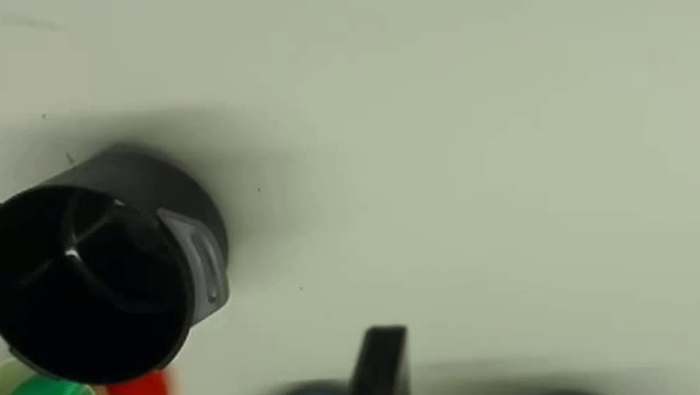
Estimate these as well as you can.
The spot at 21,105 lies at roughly 0.56 m from the camera.
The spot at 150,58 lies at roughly 0.54 m from the camera.
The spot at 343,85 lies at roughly 0.52 m from the camera.
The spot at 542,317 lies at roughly 0.54 m from the camera.
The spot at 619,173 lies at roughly 0.51 m from the camera.
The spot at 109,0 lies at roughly 0.54 m from the camera.
